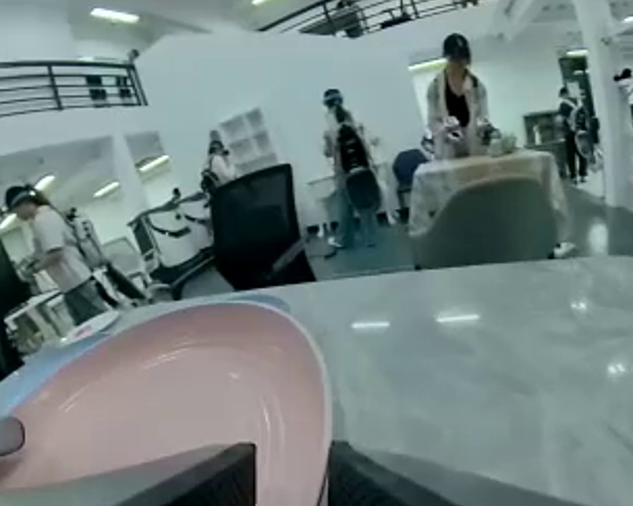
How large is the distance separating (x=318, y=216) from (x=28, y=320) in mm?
3252

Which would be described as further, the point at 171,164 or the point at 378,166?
the point at 171,164

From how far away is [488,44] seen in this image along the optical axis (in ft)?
14.556

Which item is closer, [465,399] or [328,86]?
[465,399]

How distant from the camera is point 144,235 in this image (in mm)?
3607

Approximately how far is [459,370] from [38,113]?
474.3 cm

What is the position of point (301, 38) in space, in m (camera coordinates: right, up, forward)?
(-0.144, 2.666, 3.554)

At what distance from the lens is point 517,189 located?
72.4 centimetres

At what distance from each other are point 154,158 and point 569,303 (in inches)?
228.50

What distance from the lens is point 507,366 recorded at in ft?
0.738

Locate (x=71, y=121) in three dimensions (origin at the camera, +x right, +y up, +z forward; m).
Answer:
(-3.107, 1.802, 3.289)

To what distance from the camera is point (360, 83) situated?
3.588 metres

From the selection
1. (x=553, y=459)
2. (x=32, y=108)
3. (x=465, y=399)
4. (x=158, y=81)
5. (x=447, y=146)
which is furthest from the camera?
(x=158, y=81)

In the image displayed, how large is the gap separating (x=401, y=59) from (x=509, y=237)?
11.491 feet

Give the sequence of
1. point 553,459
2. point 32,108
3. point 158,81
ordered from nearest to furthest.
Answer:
point 553,459, point 32,108, point 158,81

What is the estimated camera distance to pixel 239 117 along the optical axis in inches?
155.99

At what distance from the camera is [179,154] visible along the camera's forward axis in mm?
4333

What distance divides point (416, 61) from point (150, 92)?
13.131 feet

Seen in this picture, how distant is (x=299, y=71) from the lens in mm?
3671

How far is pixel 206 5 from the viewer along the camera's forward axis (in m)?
5.983

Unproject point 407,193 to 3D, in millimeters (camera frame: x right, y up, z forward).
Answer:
(1077, 707, 3666)

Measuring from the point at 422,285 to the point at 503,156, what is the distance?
146.8cm

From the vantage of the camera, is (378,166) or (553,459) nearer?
(553,459)
